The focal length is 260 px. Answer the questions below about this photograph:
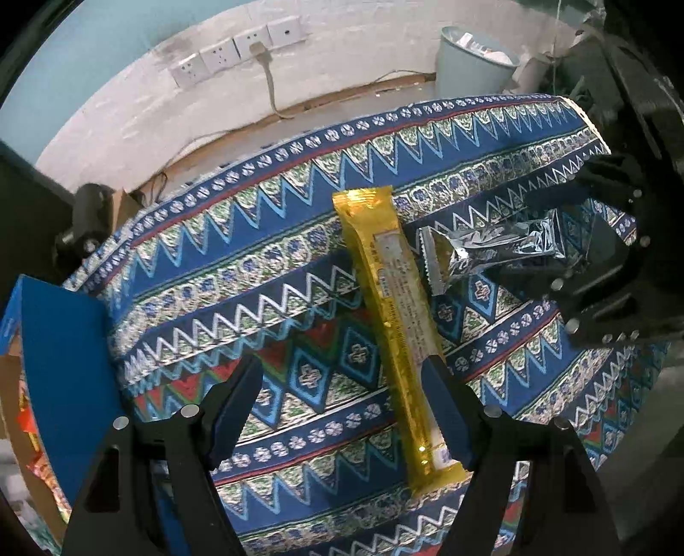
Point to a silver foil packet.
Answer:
[492,250]

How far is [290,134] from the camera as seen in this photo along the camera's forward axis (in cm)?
64.6

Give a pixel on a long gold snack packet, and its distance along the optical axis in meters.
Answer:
(396, 312), 0.145 meters

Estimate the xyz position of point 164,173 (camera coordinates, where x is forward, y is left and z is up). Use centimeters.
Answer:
(63.8, 55.9, 36.4)

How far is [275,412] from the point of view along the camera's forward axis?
159mm

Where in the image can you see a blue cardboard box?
[64,355]

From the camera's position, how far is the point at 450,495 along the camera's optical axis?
13.4 cm

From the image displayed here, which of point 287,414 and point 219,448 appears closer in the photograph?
point 219,448

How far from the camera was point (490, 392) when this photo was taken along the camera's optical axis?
160 mm

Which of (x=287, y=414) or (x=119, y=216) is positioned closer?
(x=287, y=414)

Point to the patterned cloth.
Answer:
(257, 265)

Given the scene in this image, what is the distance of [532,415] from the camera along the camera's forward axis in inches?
5.79

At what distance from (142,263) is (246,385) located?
0.535 feet

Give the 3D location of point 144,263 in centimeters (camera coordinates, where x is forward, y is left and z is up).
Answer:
(17.3, 16.3, 2.1)

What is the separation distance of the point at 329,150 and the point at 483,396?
0.22 metres

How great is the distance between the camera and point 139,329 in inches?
6.46

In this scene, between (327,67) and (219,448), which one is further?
(327,67)

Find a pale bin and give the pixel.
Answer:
[475, 64]

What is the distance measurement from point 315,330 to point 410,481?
12.8 cm

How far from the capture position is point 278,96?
58.3 cm

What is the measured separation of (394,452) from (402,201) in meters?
0.18

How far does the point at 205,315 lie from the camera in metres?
0.17
